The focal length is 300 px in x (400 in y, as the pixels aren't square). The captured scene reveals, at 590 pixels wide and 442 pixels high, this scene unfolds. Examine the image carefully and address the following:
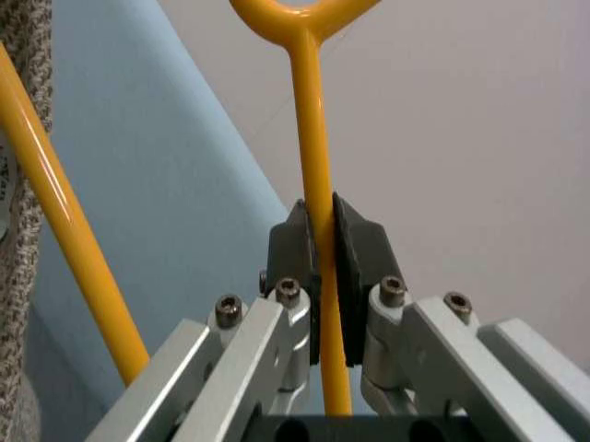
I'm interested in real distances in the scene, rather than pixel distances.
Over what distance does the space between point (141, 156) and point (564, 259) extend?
814 mm

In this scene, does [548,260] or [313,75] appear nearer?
[313,75]

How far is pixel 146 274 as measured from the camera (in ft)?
1.61

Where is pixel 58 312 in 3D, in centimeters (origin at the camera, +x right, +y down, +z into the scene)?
(-40.0, 11.6, 50.6)

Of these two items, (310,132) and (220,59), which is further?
(220,59)

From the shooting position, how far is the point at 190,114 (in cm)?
49.1

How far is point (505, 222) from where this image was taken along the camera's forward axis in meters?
0.60

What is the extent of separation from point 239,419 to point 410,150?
2.020 feet

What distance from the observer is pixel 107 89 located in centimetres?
48.2

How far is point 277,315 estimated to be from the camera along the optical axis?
7.5cm

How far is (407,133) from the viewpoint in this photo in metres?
0.60

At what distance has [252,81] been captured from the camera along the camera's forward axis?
0.61 metres

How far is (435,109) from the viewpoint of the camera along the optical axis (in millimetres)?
592

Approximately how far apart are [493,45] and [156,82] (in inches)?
24.43

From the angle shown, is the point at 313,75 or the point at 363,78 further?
the point at 363,78

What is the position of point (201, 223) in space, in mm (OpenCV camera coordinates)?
(-149, 1, 489)

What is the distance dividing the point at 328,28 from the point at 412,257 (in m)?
0.57

